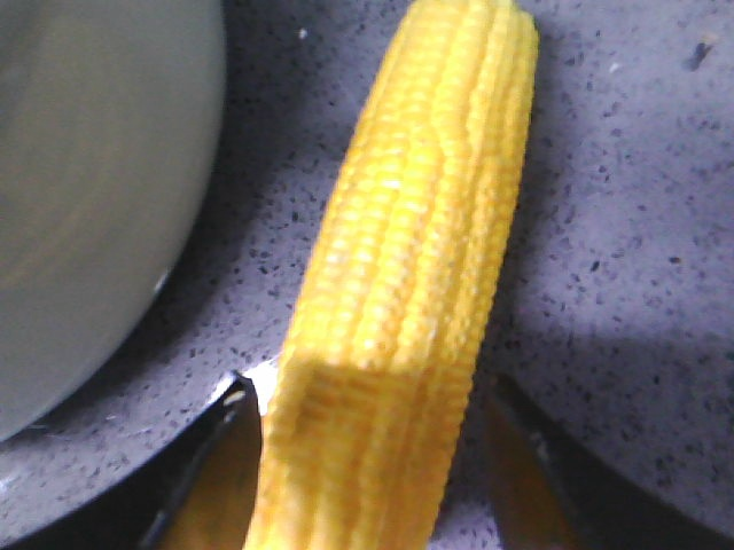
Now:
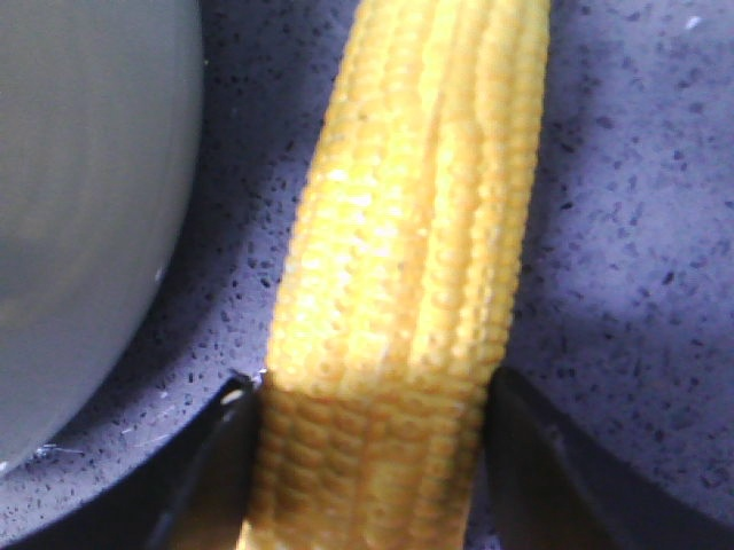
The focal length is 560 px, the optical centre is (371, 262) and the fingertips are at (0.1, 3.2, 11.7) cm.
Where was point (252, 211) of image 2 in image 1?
[256, 209]
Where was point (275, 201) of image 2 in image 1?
[276, 201]
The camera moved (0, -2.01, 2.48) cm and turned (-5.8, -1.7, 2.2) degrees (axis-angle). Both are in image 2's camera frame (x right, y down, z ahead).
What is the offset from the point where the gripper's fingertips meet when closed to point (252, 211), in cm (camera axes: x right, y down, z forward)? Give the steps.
Same point in image 1: (256, 209)
Lens distortion: small
With the camera's turn undone = (256, 209) rotated by (5.8, 1.7, -2.2) degrees = (269, 156)
Disparity in y = 156 − 211 = -55 px
Pixels from centre = 156 − 262 = -106 px
Depth = (focal length × move down − pixels from centre × move ahead) / disparity = (560 × (-2.01) − (-106) × 2.48) / (-55) = (-1125.6 − (-262.88)) / (-55) = -862.72 / (-55) = 15.7 cm
Right of the camera = (x − centre x) × depth / focal length = (252 − 371) × 15.7 / 560 = -3.3 cm
Down from the camera = (y − centre y) × depth / focal length = (211 − 262) × 15.7 / 560 = -1.4 cm
Offset = (right, down, depth) − fingertips = (-3.3, -1.4, 15.7) − (0.1, 3.2, 11.7) = (-3.4, -4.6, 4.0) cm
Between the fingers? no
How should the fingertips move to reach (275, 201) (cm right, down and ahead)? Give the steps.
Same point in image 1: (276, 201)
Lens distortion: small
With the camera's turn undone = (276, 201) rotated by (5.8, 1.7, -2.2) degrees = (288, 147)
Disparity in y = 147 − 201 = -54 px
Pixels from centre = 147 − 262 = -115 px
Depth = (focal length × move down − pixels from centre × move ahead) / disparity = (560 × (-2.01) − (-115) × 2.48) / (-54) = (-1125.6 − (-285.2)) / (-54) = -840.4 / (-54) = 15.6 cm
Right of the camera = (x − centre x) × depth / focal length = (275 − 371) × 15.6 / 560 = -2.7 cm
Down from the camera = (y − centre y) × depth / focal length = (201 − 262) × 15.6 / 560 = -1.7 cm
Offset = (right, down, depth) − fingertips = (-2.7, -1.7, 15.6) − (0.1, 3.2, 11.7) = (-2.8, -4.9, 3.9) cm
Between the fingers? no
